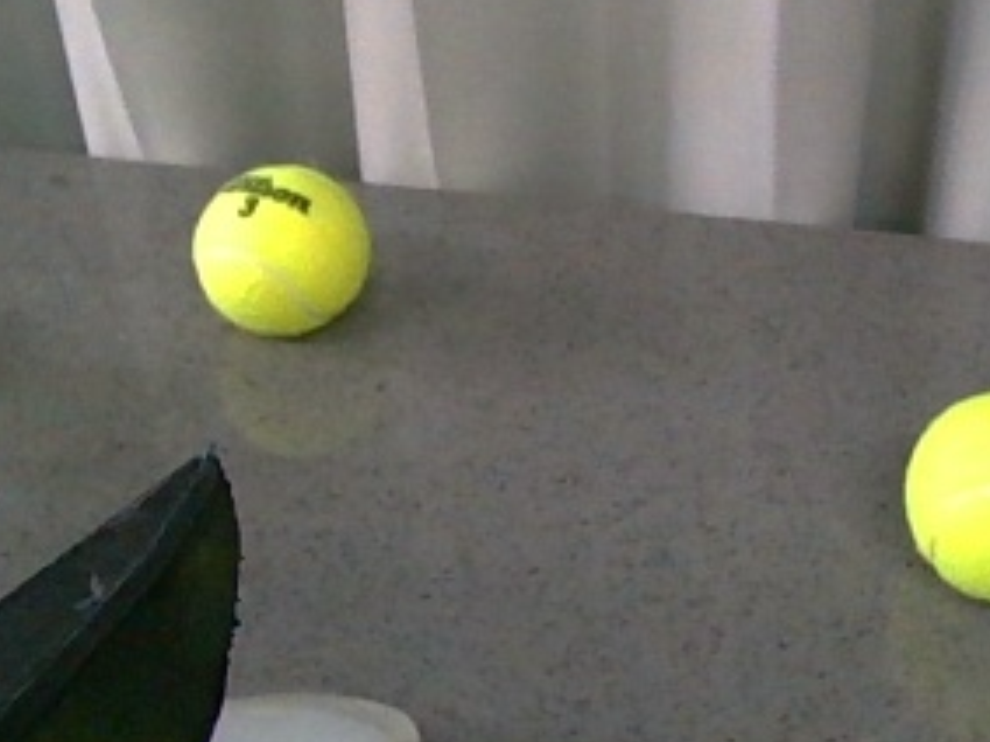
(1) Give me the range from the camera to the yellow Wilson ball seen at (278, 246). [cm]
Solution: Estimated at 54.9 cm.
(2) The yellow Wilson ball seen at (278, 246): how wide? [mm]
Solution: Approximately 69 mm.
